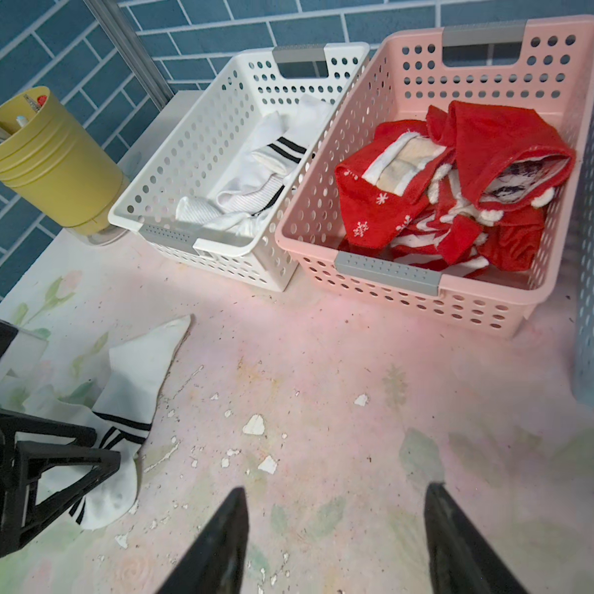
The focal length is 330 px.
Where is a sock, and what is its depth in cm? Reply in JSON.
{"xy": [281, 155], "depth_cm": 44.6}
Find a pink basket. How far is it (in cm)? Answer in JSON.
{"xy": [407, 81], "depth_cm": 41.7}
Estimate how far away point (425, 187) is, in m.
0.303
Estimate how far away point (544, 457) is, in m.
0.238
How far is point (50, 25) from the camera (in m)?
0.527
